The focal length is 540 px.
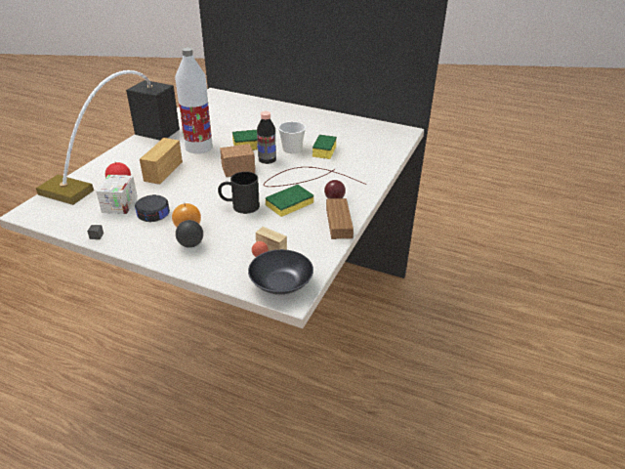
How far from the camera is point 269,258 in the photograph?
1.239 meters

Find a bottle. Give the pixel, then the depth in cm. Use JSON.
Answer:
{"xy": [266, 139], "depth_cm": 159.6}

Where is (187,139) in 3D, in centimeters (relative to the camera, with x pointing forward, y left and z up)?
(166.8, 38.5, 29.4)

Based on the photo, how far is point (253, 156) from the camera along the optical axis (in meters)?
1.565

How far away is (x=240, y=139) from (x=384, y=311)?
883mm

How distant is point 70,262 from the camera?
2311 mm

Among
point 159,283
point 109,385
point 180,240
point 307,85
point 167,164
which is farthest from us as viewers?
point 159,283

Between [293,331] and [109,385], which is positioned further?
[293,331]

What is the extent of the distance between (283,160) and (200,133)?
10.52 inches

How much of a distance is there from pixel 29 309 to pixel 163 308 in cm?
51.2

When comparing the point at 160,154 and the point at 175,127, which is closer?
the point at 160,154

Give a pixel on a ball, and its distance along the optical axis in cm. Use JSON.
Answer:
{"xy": [334, 190], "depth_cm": 144.1}

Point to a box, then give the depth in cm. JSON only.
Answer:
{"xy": [116, 194], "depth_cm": 138.2}

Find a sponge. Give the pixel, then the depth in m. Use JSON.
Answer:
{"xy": [289, 200], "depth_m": 1.432}

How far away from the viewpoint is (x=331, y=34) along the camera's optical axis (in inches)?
71.37

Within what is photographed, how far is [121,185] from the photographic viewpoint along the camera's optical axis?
4.610ft

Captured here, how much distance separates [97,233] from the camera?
4.306 feet

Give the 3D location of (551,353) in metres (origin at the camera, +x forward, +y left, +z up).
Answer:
(1.942, -0.859, -0.427)

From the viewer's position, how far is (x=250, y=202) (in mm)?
1410

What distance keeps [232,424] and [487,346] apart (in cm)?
94.7

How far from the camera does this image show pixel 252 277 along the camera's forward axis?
117.9cm
